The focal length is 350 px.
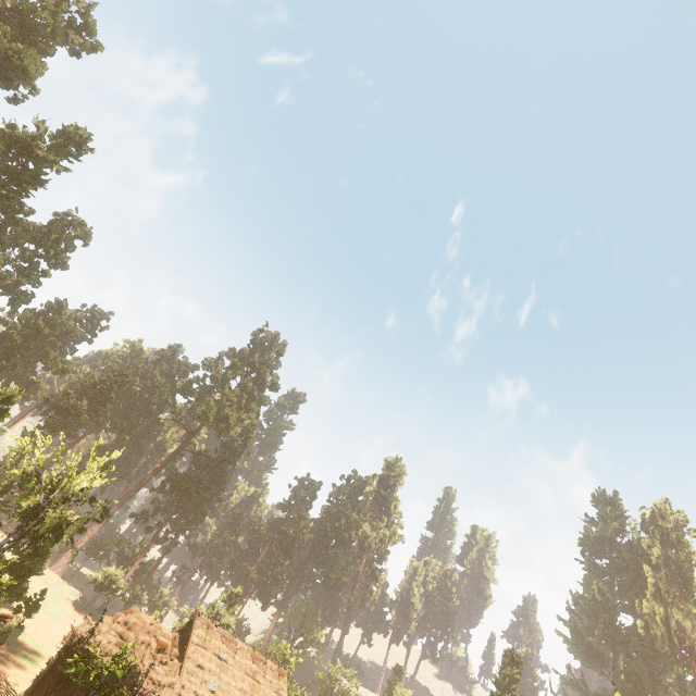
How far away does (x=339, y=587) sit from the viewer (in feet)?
247

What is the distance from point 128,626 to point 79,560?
6809cm

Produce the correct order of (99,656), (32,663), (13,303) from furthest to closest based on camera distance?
(13,303), (32,663), (99,656)

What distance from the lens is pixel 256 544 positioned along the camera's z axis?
75.7 m

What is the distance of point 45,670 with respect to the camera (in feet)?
77.2

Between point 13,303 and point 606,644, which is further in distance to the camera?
point 606,644

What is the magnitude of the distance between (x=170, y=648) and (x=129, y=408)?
48640 mm

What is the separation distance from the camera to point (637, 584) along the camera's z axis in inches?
2867

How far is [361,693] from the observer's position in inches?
3044

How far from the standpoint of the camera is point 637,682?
197ft

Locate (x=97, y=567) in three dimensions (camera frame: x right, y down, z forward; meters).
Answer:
(-56.36, 49.27, 78.25)

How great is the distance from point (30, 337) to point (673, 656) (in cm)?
11411

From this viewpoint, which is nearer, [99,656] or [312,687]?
[99,656]

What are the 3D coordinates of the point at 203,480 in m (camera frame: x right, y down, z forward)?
(-26.76, 24.54, 64.62)

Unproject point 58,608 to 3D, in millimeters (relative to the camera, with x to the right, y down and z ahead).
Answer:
(-34588, 31084, 41531)

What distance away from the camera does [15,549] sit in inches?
1389

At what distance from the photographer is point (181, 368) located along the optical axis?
71000 millimetres

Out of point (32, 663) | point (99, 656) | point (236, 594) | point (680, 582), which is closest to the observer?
point (99, 656)

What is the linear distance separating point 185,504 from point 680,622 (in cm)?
9125

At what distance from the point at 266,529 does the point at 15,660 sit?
47119 mm

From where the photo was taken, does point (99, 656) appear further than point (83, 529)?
No

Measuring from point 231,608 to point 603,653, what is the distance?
261ft

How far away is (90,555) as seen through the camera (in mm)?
59625
